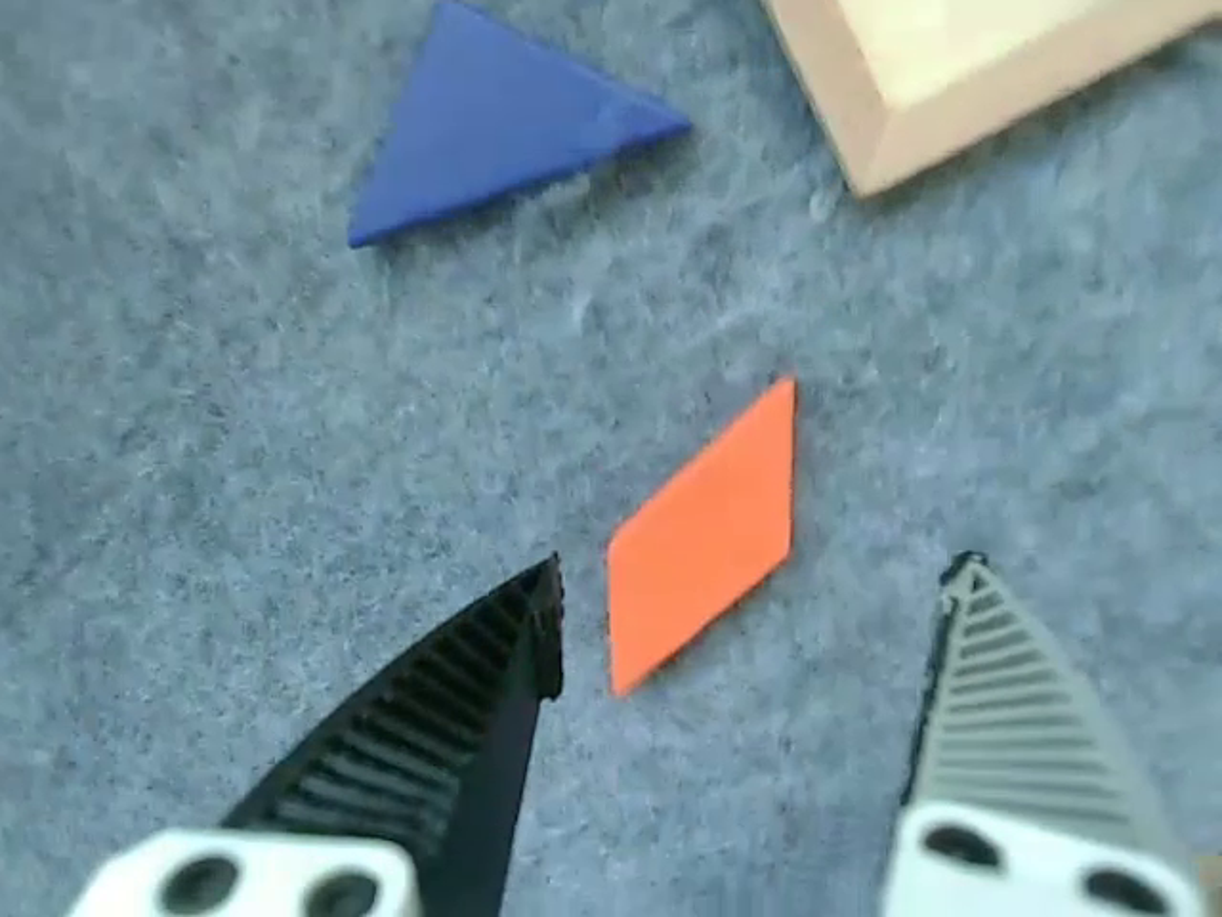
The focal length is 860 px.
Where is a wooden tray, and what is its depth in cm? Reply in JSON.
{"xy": [919, 117], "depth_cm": 13.9}
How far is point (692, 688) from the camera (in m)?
0.185
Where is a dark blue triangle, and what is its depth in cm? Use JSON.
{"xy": [501, 128], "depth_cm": 14.8}
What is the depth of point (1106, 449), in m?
0.157
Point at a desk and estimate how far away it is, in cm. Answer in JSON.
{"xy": [228, 478], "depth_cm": 18.6}
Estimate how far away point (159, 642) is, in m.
0.202
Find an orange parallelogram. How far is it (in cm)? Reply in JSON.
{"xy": [703, 533], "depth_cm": 16.4}
